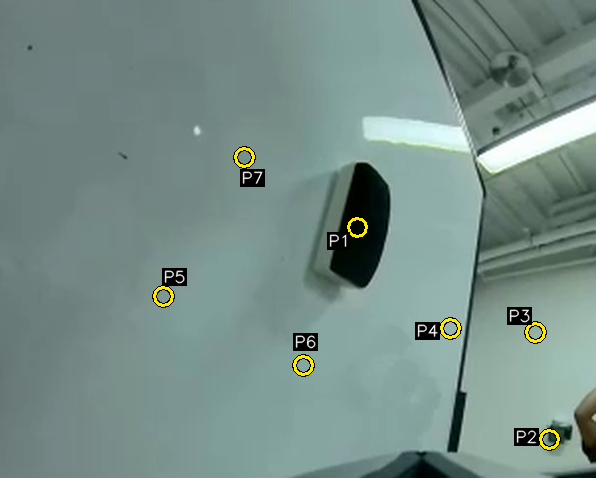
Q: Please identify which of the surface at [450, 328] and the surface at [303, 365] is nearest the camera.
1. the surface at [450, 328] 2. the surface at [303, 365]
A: 2.
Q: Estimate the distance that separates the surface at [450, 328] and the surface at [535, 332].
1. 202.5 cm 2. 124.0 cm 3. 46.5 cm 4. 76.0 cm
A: 1.
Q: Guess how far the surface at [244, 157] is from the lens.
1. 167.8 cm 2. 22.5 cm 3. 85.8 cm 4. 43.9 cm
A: 2.
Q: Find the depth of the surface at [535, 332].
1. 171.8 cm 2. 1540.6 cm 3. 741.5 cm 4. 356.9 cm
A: 1.
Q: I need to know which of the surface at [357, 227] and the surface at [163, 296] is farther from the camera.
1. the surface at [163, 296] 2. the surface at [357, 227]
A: 2.
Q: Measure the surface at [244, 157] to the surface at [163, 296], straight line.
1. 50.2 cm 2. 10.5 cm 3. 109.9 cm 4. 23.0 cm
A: 2.
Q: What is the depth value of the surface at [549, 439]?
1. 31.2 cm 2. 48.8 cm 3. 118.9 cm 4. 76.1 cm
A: 3.
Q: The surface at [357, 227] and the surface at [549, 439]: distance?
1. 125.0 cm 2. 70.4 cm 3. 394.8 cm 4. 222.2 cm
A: 4.
